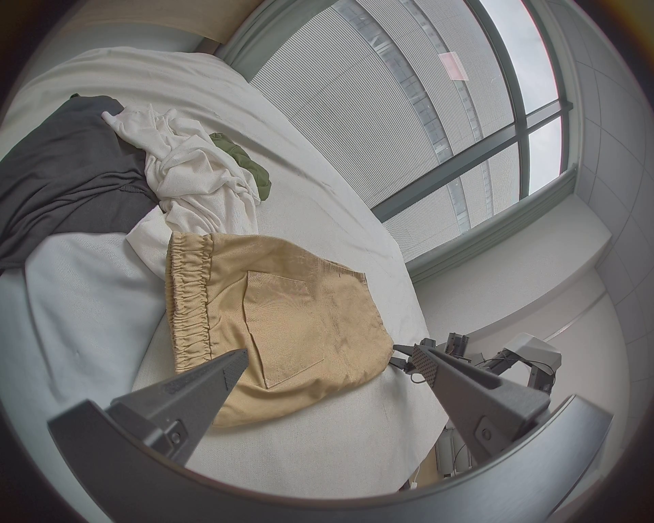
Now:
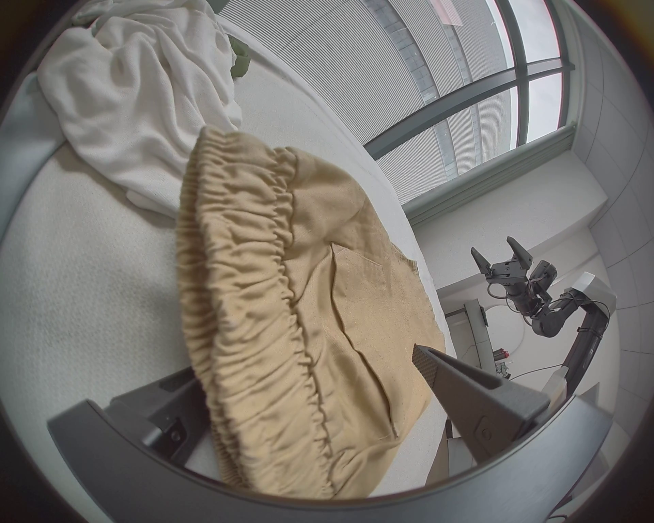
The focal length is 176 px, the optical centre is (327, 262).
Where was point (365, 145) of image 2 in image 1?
[383, 201]
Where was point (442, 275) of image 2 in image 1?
[455, 325]
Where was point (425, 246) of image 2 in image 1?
[439, 295]
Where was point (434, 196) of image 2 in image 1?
[448, 248]
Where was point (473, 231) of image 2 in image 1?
[486, 281]
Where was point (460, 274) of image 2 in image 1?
[472, 325]
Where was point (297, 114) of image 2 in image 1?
[315, 213]
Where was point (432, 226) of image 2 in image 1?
[446, 276]
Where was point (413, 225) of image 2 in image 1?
[428, 274]
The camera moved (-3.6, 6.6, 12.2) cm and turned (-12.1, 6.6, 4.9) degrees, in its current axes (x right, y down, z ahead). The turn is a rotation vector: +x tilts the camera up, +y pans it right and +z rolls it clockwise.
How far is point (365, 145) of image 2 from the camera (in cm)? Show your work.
In image 1: (383, 201)
Lens distortion: too large to triangulate
Depth by eye ≈ 123.2 cm
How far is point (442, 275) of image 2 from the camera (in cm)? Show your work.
In image 1: (455, 325)
Lens distortion: too large to triangulate
Depth by eye ≈ 170.3 cm
